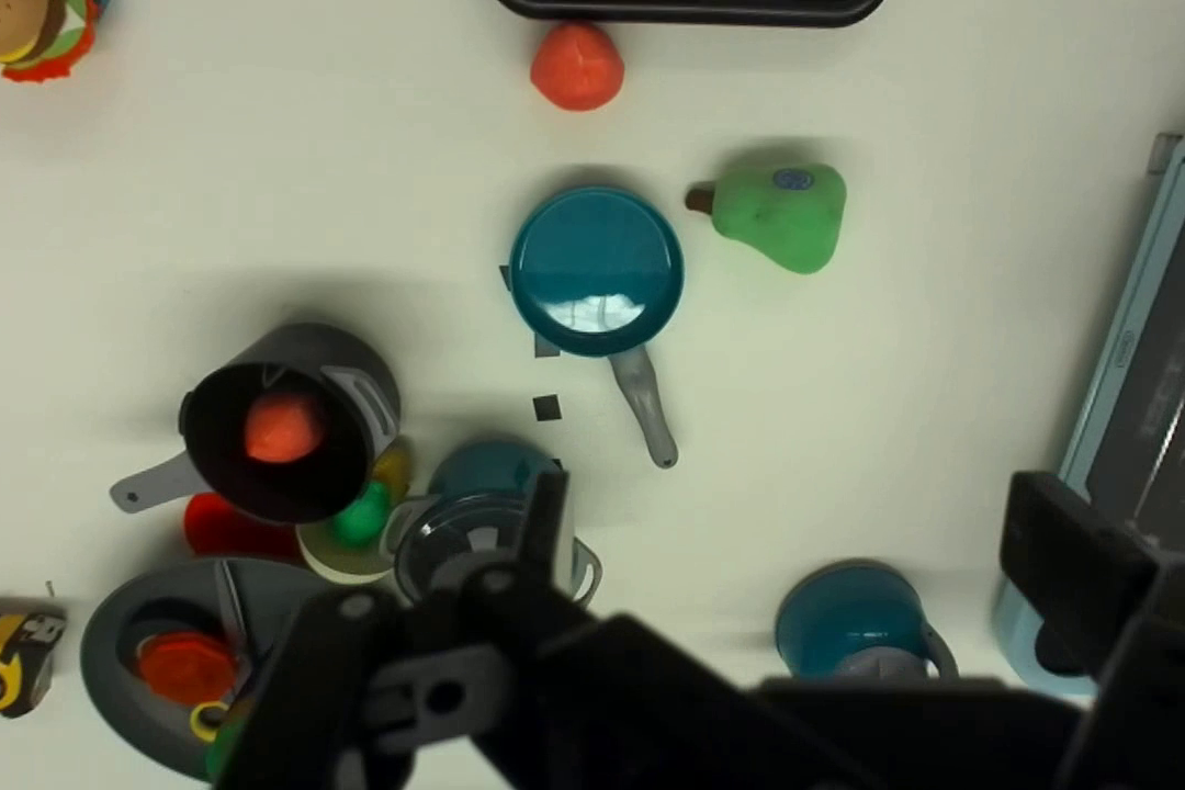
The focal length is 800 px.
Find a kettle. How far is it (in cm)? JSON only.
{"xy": [845, 614], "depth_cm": 62.5}
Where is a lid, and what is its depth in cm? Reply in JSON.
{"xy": [453, 532], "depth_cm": 51.4}
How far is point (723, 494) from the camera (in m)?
0.63
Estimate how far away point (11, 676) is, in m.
0.59
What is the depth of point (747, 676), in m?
0.71
